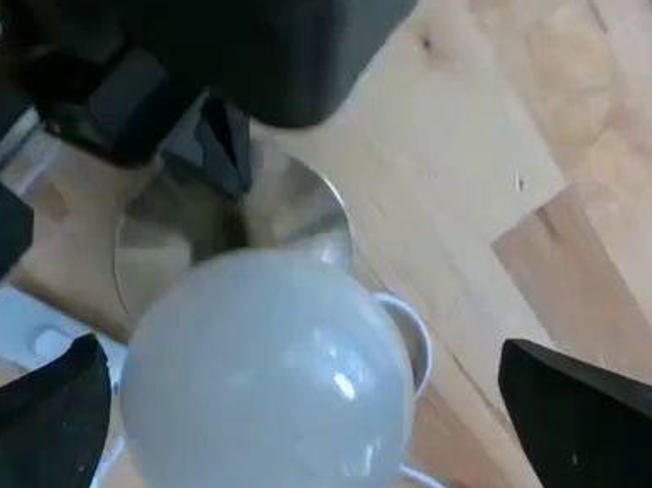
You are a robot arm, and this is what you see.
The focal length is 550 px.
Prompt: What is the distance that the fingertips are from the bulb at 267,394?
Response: 18 mm.

